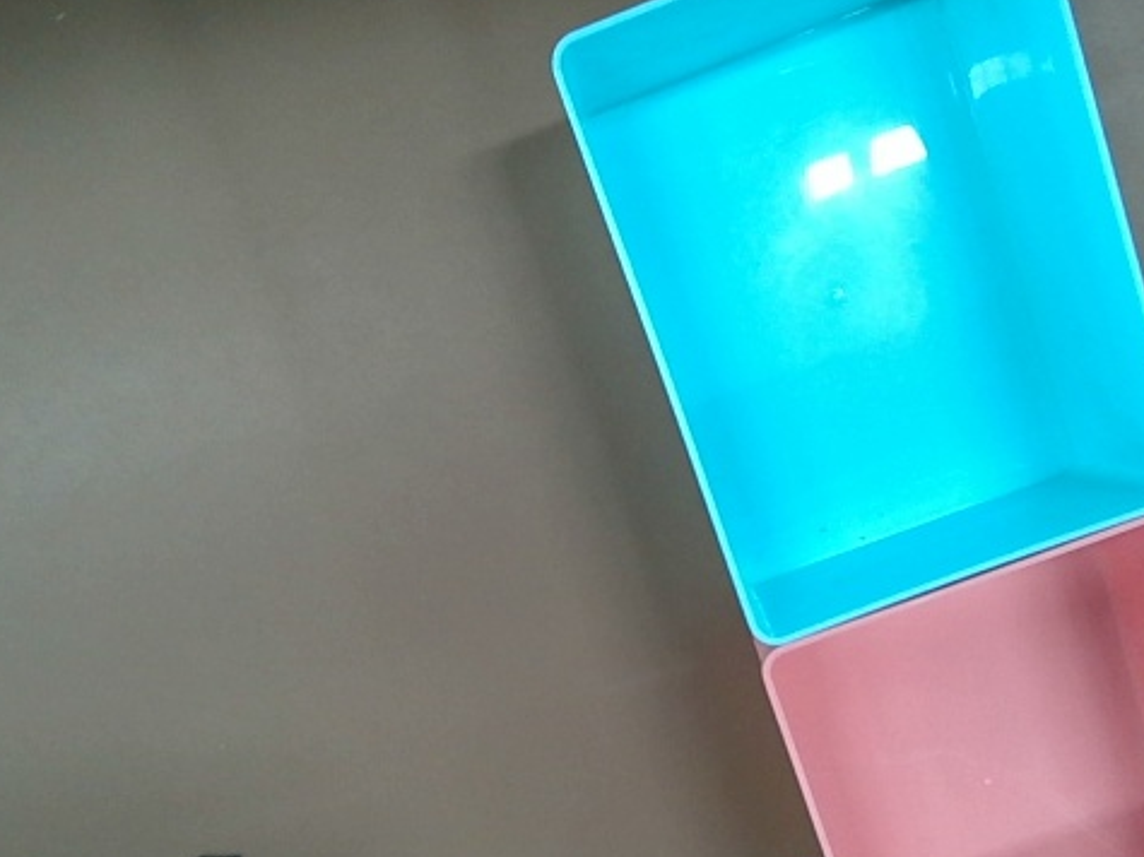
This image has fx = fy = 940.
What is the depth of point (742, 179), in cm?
55.5
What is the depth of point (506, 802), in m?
0.610
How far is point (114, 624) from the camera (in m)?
0.592
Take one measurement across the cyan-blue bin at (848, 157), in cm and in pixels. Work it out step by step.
True size ≈ 25.5 cm
Edge pixels: (652, 343), (1113, 180)
Apparent size = √((1113 - 652)² + (343 - 180)²) = 489 px
